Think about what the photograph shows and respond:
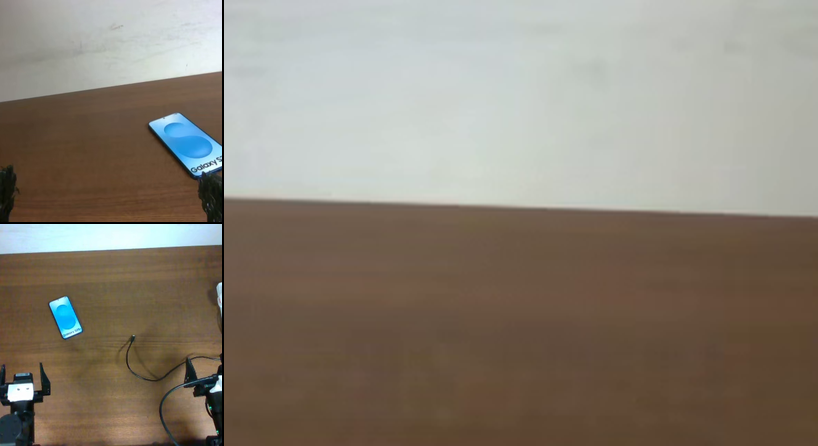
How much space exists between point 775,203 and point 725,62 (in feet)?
0.334

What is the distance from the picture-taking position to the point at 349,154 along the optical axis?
659 mm

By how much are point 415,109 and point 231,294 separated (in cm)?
17.7

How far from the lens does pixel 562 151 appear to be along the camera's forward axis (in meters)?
0.621

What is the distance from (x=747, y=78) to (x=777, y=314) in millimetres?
167

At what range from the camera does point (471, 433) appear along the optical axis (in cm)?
40.6

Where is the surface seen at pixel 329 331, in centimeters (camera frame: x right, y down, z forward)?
(-10.2, 6.0, 50.3)

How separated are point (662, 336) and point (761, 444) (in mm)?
103

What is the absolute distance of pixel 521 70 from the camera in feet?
1.987

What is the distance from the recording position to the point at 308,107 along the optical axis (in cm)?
65.2

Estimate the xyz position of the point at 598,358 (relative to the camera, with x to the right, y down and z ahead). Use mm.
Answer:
(41, 70, 457)

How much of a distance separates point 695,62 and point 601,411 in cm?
26.0

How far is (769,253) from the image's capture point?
55.1 centimetres

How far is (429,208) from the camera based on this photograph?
2.137 feet

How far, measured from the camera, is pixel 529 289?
0.531m

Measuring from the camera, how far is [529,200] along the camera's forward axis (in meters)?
0.641

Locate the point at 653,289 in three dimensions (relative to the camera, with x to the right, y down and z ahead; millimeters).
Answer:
(79, 39, 520)

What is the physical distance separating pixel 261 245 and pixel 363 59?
140mm
